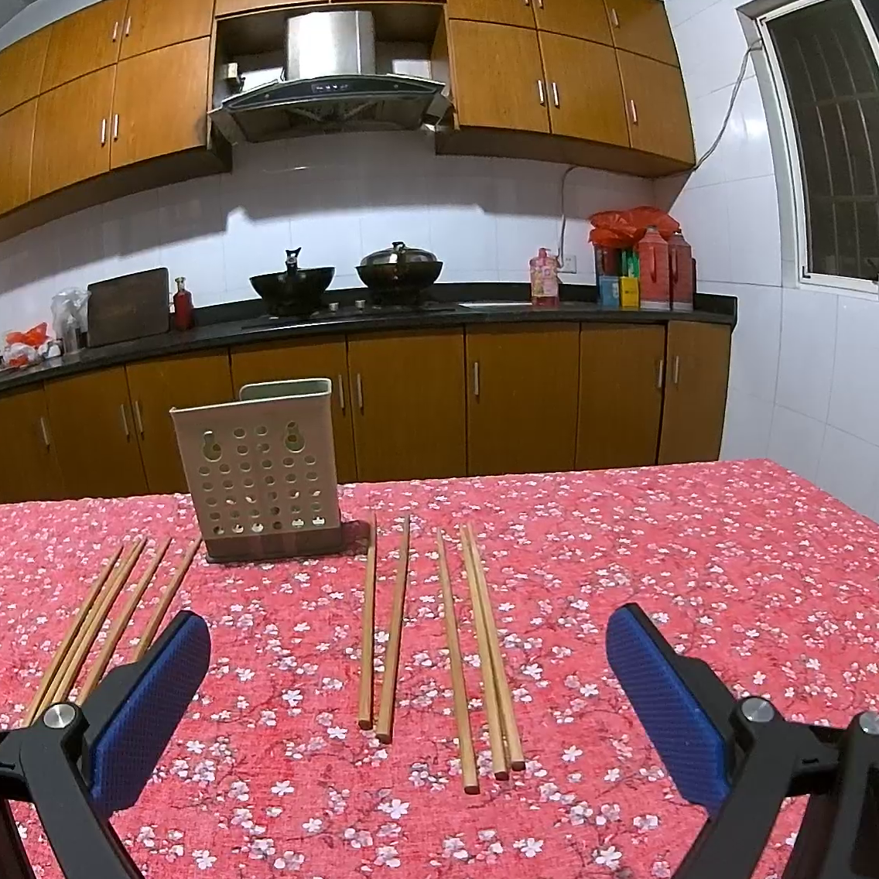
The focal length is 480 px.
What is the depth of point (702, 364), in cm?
160.8
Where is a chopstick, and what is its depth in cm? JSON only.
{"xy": [442, 553], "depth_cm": 39.8}
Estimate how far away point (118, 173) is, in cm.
131.2
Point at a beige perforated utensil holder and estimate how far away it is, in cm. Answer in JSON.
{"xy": [257, 456], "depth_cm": 37.0}
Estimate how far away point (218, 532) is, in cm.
39.4
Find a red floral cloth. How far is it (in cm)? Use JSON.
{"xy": [300, 846], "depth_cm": 16.3}
